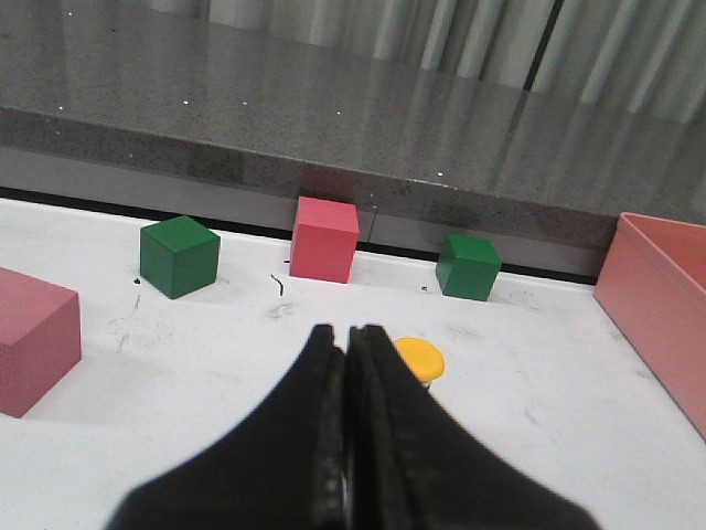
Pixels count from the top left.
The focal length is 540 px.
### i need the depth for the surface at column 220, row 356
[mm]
418 mm or so.

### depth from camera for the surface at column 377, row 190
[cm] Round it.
The depth is 57 cm.

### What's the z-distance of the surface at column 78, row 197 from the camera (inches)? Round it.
Roughly 22 in.

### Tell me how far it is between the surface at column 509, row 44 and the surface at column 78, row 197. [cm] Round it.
Best guess: 92 cm.

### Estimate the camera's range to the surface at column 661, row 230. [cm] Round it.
It's about 60 cm away.

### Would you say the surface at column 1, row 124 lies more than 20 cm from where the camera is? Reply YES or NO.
YES

